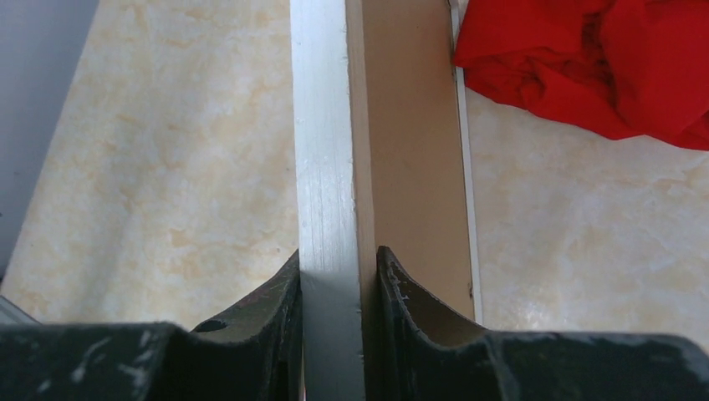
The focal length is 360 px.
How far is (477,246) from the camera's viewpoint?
16.21 inches

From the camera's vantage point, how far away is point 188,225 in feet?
1.74

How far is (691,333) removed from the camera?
0.35m

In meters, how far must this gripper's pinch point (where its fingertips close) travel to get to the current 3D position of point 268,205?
0.36

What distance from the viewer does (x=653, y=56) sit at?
0.30 m

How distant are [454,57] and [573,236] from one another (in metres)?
0.23

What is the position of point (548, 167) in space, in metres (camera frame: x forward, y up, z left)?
(0.396, 0.039, -0.214)

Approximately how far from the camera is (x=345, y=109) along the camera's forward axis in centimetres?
11.1

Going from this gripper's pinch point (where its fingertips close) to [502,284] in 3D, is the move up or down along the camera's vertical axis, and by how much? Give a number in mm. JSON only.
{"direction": "down", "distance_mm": 70}

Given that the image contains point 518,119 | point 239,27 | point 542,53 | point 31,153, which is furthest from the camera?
point 31,153

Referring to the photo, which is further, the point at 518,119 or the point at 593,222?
the point at 518,119

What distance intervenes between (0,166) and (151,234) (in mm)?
331

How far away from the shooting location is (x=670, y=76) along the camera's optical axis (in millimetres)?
306

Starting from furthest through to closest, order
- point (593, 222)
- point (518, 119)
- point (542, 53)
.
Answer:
point (518, 119), point (593, 222), point (542, 53)

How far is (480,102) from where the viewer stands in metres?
0.42

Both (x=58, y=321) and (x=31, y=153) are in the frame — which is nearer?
(x=58, y=321)

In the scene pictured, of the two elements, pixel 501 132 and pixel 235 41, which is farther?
pixel 235 41

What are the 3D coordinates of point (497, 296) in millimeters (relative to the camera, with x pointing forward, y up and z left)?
(402, -105, -160)

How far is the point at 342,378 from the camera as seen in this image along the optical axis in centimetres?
10.7

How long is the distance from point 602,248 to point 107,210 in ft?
2.27

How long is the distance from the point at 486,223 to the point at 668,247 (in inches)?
6.91

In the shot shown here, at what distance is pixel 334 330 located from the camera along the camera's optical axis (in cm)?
10.9

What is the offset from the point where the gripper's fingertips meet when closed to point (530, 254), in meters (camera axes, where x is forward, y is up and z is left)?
(0.247, -0.036, -0.197)

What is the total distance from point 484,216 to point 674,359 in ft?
1.31

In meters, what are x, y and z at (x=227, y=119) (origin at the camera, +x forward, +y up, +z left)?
(0.522, 0.122, 0.184)

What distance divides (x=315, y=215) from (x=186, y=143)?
500mm

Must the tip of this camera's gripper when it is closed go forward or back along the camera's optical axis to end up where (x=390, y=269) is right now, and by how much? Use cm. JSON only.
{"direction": "back", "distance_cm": 3.5}
